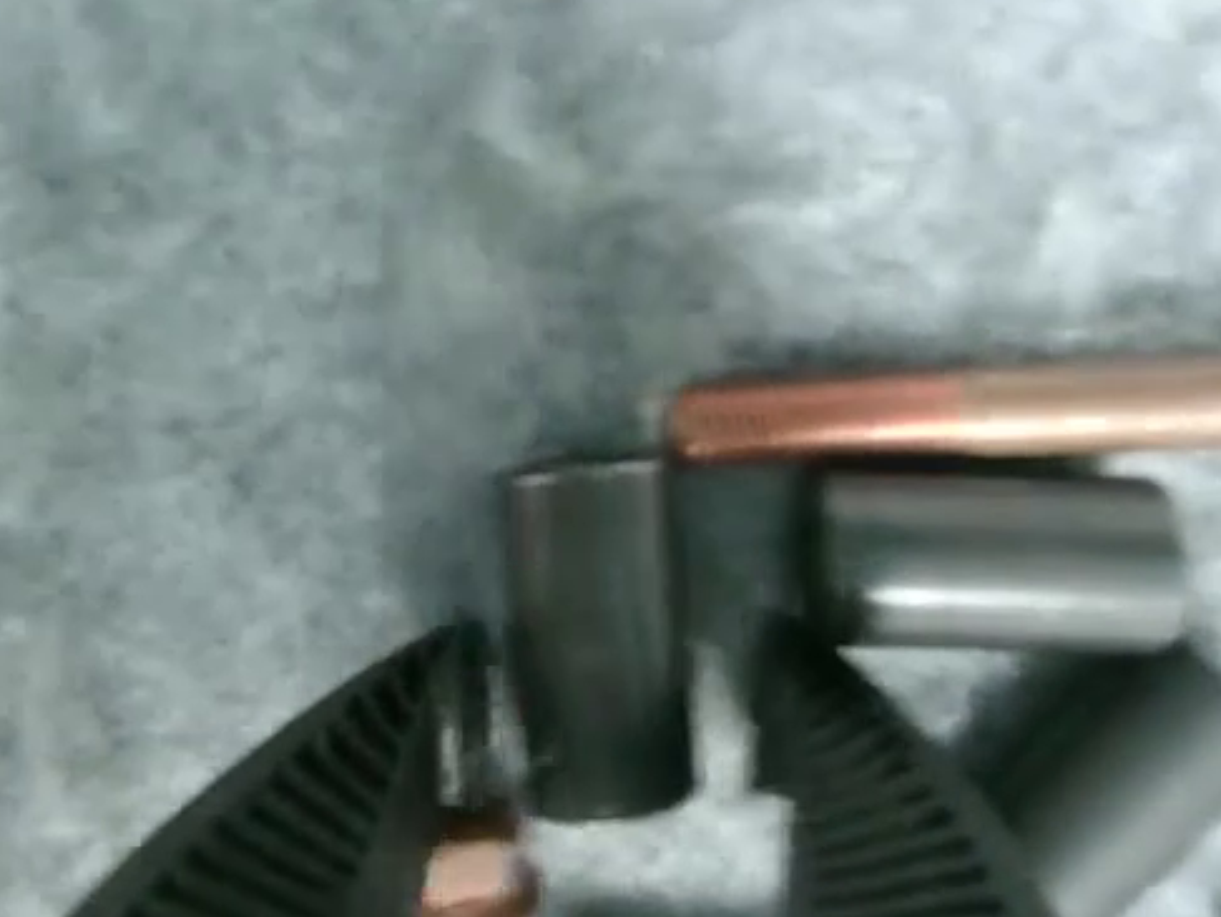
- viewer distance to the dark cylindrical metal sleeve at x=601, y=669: 11cm.
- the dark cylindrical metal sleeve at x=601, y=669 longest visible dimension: 3cm.
